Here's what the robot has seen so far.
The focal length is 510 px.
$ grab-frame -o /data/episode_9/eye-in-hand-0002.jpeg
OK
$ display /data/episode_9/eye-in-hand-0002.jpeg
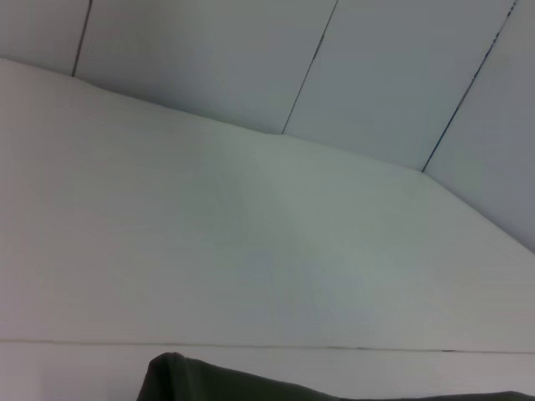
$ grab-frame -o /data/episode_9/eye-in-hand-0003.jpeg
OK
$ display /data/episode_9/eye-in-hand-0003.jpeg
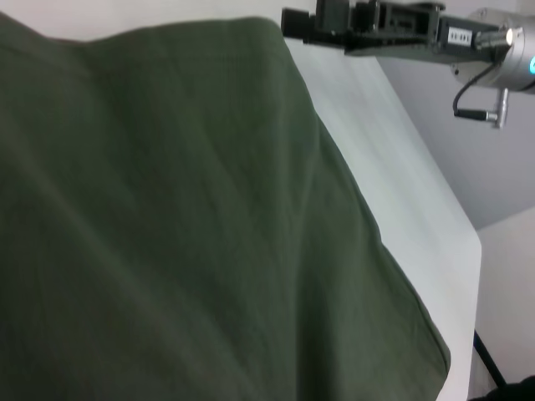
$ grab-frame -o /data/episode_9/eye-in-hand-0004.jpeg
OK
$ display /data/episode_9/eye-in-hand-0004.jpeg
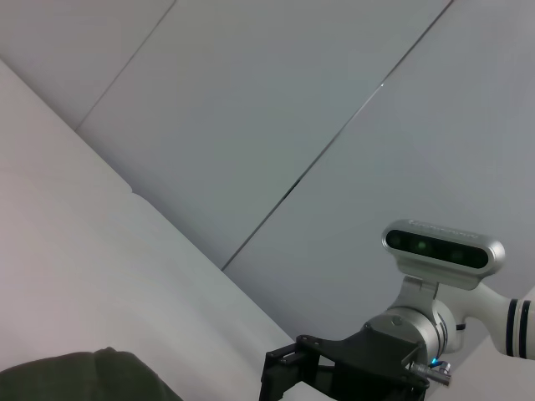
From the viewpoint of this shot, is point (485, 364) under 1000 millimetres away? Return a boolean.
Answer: True
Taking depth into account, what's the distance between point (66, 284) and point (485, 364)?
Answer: Approx. 668 millimetres.
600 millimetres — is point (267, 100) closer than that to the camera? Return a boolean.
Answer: False
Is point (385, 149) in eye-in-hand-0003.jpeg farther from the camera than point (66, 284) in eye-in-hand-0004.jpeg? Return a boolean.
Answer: True
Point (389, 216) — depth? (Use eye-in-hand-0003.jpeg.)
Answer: Approx. 473 millimetres.
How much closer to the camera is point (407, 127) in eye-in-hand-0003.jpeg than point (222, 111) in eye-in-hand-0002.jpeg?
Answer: 187 millimetres.
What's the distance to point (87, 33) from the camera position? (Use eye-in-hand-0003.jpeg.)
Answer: Approx. 244 millimetres.
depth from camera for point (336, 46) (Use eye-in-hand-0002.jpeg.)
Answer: Approx. 901 millimetres.
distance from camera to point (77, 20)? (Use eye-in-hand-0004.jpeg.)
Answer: Approx. 982 millimetres.
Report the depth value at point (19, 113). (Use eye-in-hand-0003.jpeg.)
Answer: Approx. 180 millimetres.
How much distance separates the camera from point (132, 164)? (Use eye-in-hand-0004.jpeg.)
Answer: Approx. 957 millimetres.
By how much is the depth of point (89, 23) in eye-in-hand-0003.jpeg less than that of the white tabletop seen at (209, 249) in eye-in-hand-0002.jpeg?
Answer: 238 millimetres.
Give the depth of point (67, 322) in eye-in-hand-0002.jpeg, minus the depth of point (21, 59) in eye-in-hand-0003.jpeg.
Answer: 142 millimetres.
